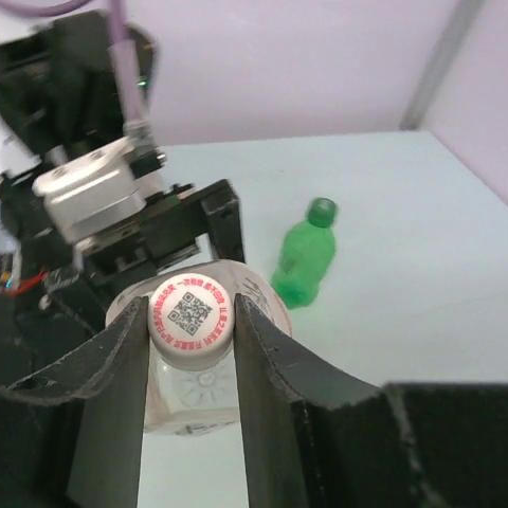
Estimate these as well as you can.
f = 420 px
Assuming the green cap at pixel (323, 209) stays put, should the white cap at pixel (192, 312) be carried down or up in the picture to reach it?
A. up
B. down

A

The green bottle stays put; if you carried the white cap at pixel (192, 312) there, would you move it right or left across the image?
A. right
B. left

A

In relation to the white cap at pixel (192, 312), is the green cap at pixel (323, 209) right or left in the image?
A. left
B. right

B

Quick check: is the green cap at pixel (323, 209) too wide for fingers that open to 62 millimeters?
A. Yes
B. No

B

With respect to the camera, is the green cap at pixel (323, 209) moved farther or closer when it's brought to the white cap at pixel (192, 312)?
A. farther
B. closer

B

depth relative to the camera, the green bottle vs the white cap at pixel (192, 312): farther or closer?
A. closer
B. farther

B

